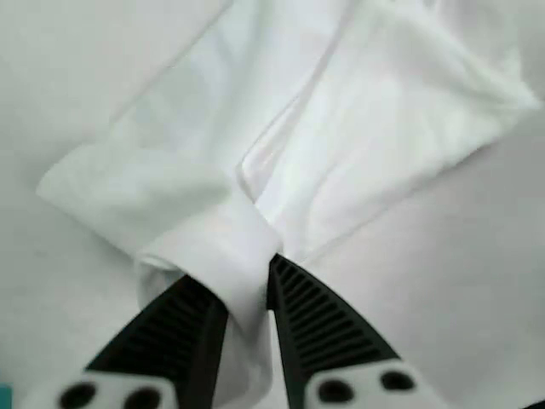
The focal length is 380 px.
Quick one: depth of the white shirt at (357, 129)? (Unit: cm) A rough figure will do. Answer in a sentence.
The white shirt at (357, 129) is at a depth of 20 cm.
Quick one: depth of point (227, 284)? (Unit: cm) A rough figure will do. Answer in a sentence.
Point (227, 284) is at a depth of 10 cm.
Quick one: depth of point (268, 87)? (Unit: cm) A rough figure will do. Answer in a sentence.
Point (268, 87) is at a depth of 20 cm.
Quick one: depth of point (481, 161)? (Unit: cm) A rough figure will do. Answer in a sentence.
Point (481, 161) is at a depth of 20 cm.
Quick one: depth of point (364, 278)? (Unit: cm) A rough figure will do. Answer in a sentence.
Point (364, 278) is at a depth of 23 cm.
Quick one: depth of point (87, 303)? (Unit: cm) A rough figure will do. Answer in a sentence.
Point (87, 303) is at a depth of 24 cm.
